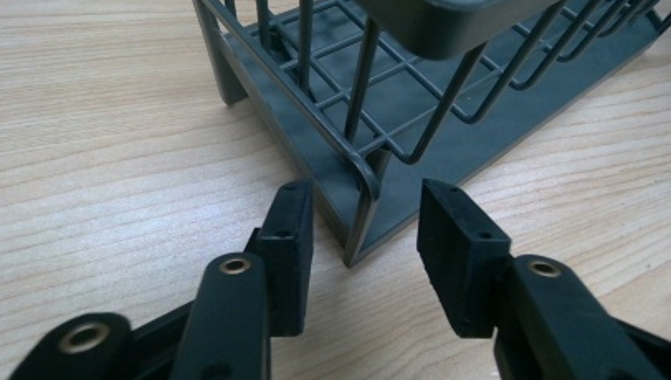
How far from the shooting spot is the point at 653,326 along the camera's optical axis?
136mm

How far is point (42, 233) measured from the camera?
127 millimetres

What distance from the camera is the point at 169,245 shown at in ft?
0.428

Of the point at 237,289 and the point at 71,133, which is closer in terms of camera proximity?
the point at 237,289

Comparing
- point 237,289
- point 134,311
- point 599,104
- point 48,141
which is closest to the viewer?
point 237,289

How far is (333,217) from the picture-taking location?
110 millimetres

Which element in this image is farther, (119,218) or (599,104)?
(599,104)

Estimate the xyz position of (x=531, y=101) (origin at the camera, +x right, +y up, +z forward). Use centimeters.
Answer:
(8.9, 4.0, 16.2)

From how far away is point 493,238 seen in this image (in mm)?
71

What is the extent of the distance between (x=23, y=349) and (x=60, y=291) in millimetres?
18

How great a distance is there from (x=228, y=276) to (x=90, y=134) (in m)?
0.124

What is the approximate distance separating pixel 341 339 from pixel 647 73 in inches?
9.01

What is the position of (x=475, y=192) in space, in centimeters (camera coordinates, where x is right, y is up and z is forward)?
(6.1, -0.1, 15.6)

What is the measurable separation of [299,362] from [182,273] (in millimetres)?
51

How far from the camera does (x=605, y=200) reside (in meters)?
0.161

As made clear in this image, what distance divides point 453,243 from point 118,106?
0.152 meters

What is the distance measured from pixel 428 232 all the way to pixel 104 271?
110 millimetres

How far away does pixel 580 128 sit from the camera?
18.0cm

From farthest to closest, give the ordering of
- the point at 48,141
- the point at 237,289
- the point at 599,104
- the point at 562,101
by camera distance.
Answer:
1. the point at 599,104
2. the point at 562,101
3. the point at 48,141
4. the point at 237,289

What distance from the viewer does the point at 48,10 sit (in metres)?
0.178

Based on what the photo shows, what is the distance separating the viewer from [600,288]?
0.462 feet

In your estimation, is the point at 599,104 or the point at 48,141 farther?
the point at 599,104

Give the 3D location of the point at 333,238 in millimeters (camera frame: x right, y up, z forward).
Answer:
(-1, -19, 139)
